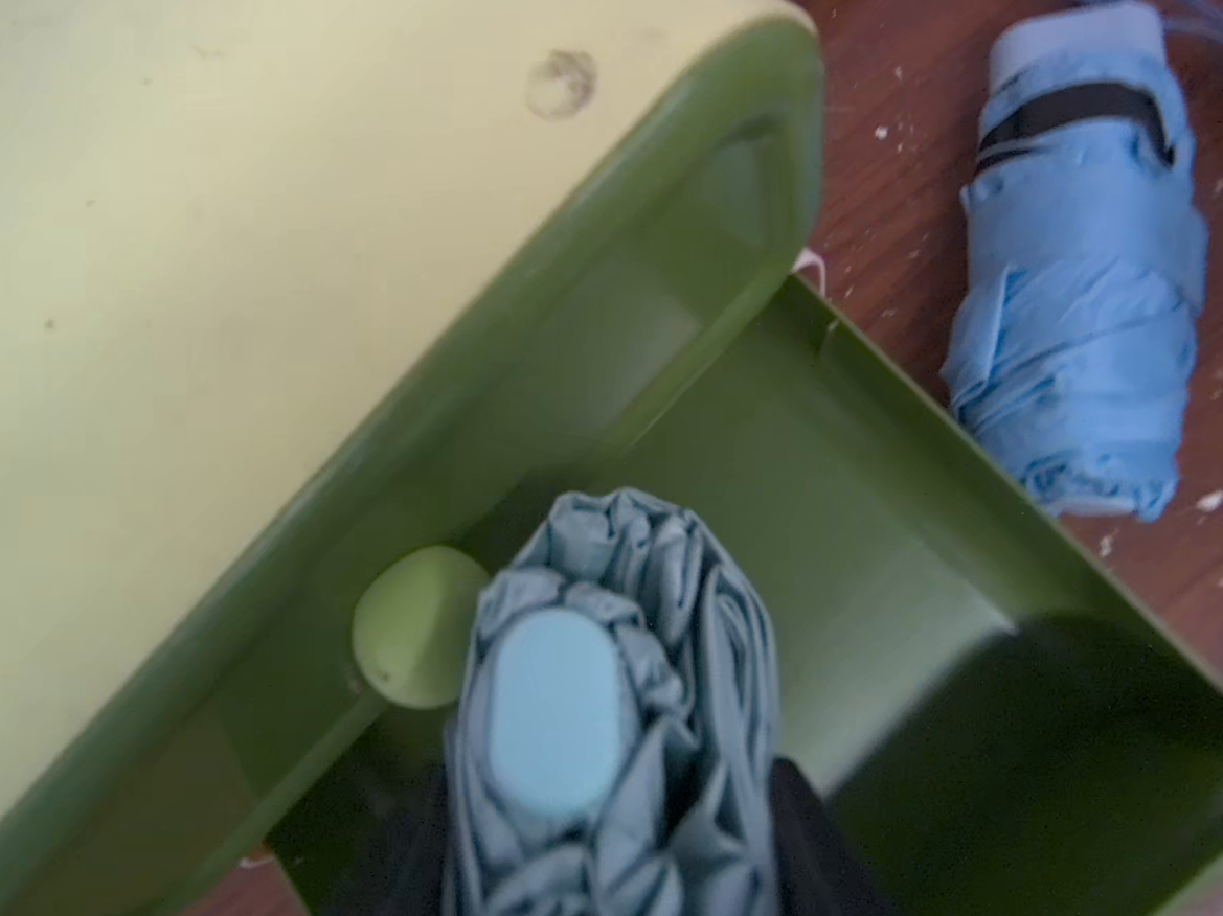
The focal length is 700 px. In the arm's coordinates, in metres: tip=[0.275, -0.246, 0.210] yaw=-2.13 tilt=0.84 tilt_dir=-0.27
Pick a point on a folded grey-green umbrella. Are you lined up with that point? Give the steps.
Folded grey-green umbrella: pixel (618, 712)
Going straight down, the gripper lands at: (591, 775)
Gap right in the image ≈ 0.011 m
Gap up in the image ≈ 0.011 m
Image right, in the arm's axes = (cos(yaw), sin(yaw)) = (cos(-2.13), sin(-2.13)) = (-0.531, -0.848)
Image up, in the arm's axes = (-sin(yaw), cos(yaw)) = (0.848, -0.531)
Move = gap right * image right + gap up * image up = 0.011 * (-0.531, -0.848) + 0.011 * (0.848, -0.531) = (0.003, -0.015) m
New position = tip + move = (0.275, -0.246) + (0.003, -0.015) = (0.278, -0.261) m
Length of the move = sqrt(0.003^2 + (-0.015)^2) = 0.015 m
Lined up (within 0.02 m)? 0.015 < 0.02, so yes
